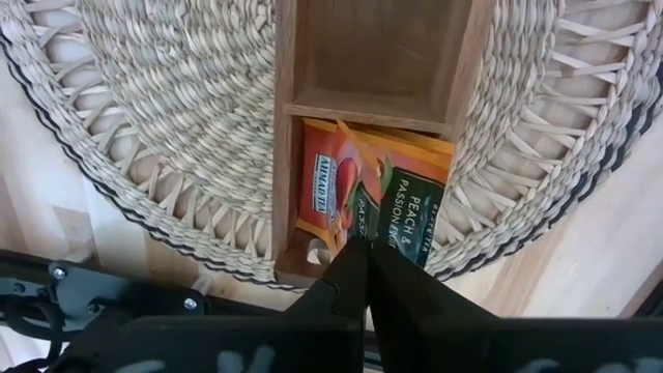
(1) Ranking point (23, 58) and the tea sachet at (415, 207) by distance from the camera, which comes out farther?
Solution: Point (23, 58) sits farther back.
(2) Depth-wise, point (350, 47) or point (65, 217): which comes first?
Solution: Going with point (350, 47).
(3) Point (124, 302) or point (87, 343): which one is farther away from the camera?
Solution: Point (124, 302).
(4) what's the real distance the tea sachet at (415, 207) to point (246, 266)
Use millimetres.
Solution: Somewhere around 156 mm.
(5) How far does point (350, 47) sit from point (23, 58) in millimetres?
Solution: Approximately 201 mm.
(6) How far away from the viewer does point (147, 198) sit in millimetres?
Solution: About 237 mm from the camera.
